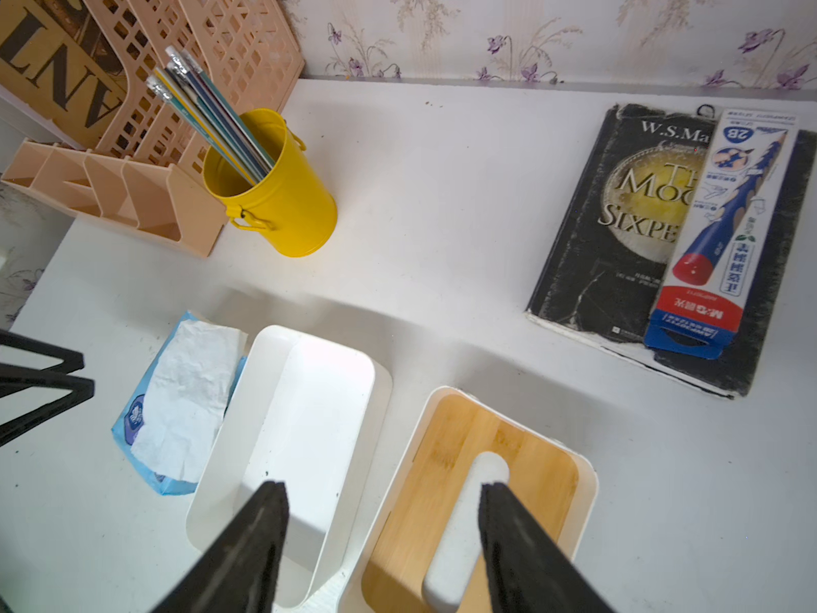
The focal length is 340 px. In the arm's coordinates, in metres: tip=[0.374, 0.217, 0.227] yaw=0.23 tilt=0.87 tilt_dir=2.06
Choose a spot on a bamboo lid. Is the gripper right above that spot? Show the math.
Bamboo lid: pixel (465, 478)
Going straight down, the gripper lands at: (451, 464)
Error right in the picture ≈ 0.011 m
Error up in the picture ≈ -0.010 m
Picture right, in the arm's axes = (cos(yaw), sin(yaw)) = (cos(0.23), sin(0.23)) = (0.974, 0.228)
Picture up, in the arm's axes = (-sin(yaw), cos(yaw)) = (-0.228, 0.974)
Move = error right * picture right + error up * picture up = 0.011 * (0.974, 0.228) + (-0.010) * (-0.228, 0.974) = (0.013, -0.007) m
Target = tip + move = (0.374, 0.217) + (0.013, -0.007) = (0.387, 0.210) m
Length of the move = sqrt(0.013^2 + (-0.007)^2) = 0.015 m
Lined up (within 0.02 m)? 0.015 < 0.02, so yes
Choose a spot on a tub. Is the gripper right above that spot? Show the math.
Tub: pixel (302, 425)
Going straight down, the gripper lands at: (451, 464)
Error right in the picture ≈ -0.145 m
Error up in the picture ≈ 0.030 m
Picture right, in the arm's axes = (cos(yaw), sin(yaw)) = (cos(0.23), sin(0.23)) = (0.974, 0.228)
Picture up, in the arm's axes = (-sin(yaw), cos(yaw)) = (-0.228, 0.974)
Move = error right * picture right + error up * picture up = -0.145 * (0.974, 0.228) + 0.030 * (-0.228, 0.974) = (-0.148, -0.004) m
Target = tip + move = (0.374, 0.217) + (-0.148, -0.004) = (0.226, 0.213) m
Length of the move = sqrt((-0.148)^2 + (-0.004)^2) = 0.148 m
Lined up (within 0.02 m)? 0.148 >= 0.02, so no
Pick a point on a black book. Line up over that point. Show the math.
Black book: pixel (667, 238)
Going straight down, the gripper lands at: (451, 464)
Error right in the picture ≈ 0.190 m
Error up in the picture ≈ 0.165 m
Picture right, in the arm's axes = (cos(yaw), sin(yaw)) = (cos(0.23), sin(0.23)) = (0.974, 0.228)
Picture up, in the arm's axes = (-sin(yaw), cos(yaw)) = (-0.228, 0.974)
Move = error right * picture right + error up * picture up = 0.190 * (0.974, 0.228) + 0.165 * (-0.228, 0.974) = (0.147, 0.204) m
Target = tip + move = (0.374, 0.217) + (0.147, 0.204) = (0.521, 0.421) m
Length of the move = sqrt(0.147^2 + 0.204^2) = 0.251 m
Lined up before the move (within 0.02 m)? 0.251 >= 0.02, so no
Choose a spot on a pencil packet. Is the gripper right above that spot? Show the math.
Pencil packet: pixel (716, 233)
Going straight down, the gripper lands at: (451, 464)
Error right in the picture ≈ 0.211 m
Error up in the picture ≈ 0.156 m
Picture right, in the arm's axes = (cos(yaw), sin(yaw)) = (cos(0.23), sin(0.23)) = (0.974, 0.228)
Picture up, in the arm's axes = (-sin(yaw), cos(yaw)) = (-0.228, 0.974)
Move = error right * picture right + error up * picture up = 0.211 * (0.974, 0.228) + 0.156 * (-0.228, 0.974) = (0.170, 0.200) m
Target = tip + move = (0.374, 0.217) + (0.170, 0.200) = (0.544, 0.417) m
Length of the move = sqrt(0.170^2 + 0.200^2) = 0.262 m
Lined up (within 0.02 m)? 0.262 >= 0.02, so no
